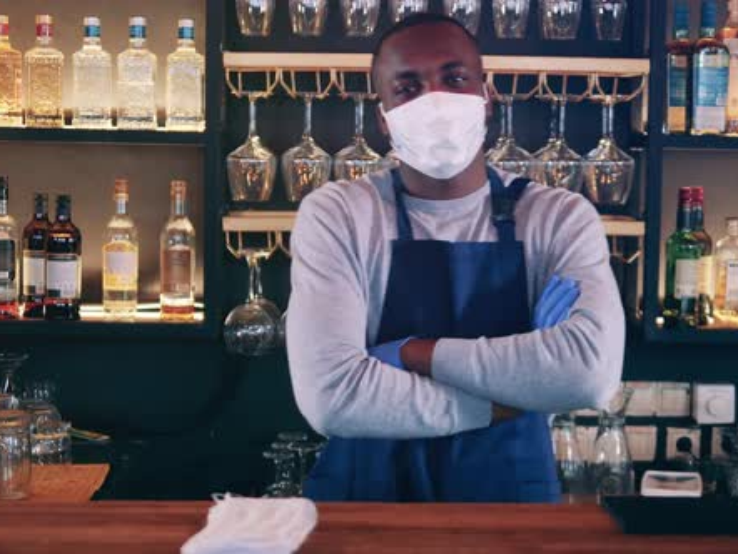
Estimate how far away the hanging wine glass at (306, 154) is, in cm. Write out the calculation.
Edges: (303, 97), (323, 183)
Physical span: about 21.8 cm
Apparent span = sqrt((323 - 303)^2 + (183 - 97)^2) = 88 px
Focal length: about 1270 px
Depth = focal length * physical span / apparent span = 1270 * 21.8 / 88 = 314.6 cm
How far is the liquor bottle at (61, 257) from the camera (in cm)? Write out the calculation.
Edges: (66, 194), (61, 320)
Physical span: about 31.5 cm
Apparent span = sqrt((66 - 61)^2 + (320 - 194)^2) = 126 px
Depth = focal length * physical span / apparent span = 1270 * 31.5 / 126 = 317.5 cm
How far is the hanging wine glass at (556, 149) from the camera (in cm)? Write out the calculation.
Edges: (563, 99), (556, 187)
Physical span: about 21.6 cm
Apparent span = sqrt((563 - 556)^2 + (187 - 99)^2) = 88 px
Depth = focal length * physical span / apparent span = 1270 * 21.6 / 88 = 311.7 cm
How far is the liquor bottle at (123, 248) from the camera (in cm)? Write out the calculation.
Edges: (120, 178), (120, 318)
Physical span: about 35.5 cm
Apparent span = 318 - 178 = 140 px
Depth = focal length * physical span / apparent span = 1270 * 35.5 / 140 = 322.0 cm
